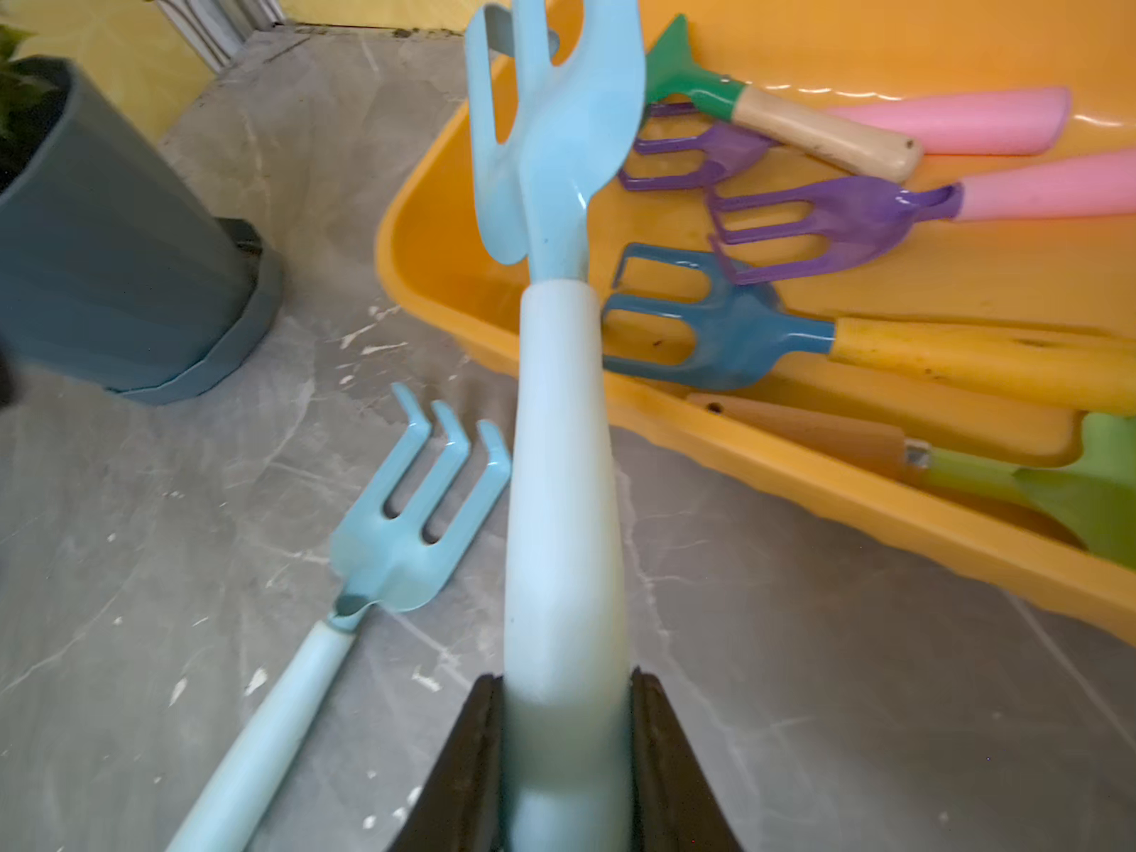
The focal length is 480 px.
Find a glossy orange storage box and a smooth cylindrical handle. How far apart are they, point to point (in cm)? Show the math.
Glossy orange storage box: at (863, 60), depth ≈ 26.2 cm
Smooth cylindrical handle: at (228, 809), depth ≈ 18.4 cm
Difference in the image plane ≈ 43.8 cm
Depth difference = 26.2 − 18.4 = 7.8 cm
Total distance = √(difference in the image plane² + depth difference²) = √(43.8² + 7.8²) = 44.5 cm
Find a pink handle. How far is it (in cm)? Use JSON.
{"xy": [985, 122], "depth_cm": 22.4}
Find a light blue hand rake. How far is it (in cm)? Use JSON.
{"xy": [394, 569], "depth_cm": 21.9}
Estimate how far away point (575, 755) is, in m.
0.07
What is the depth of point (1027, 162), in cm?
22.5
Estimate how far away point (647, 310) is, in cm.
23.9
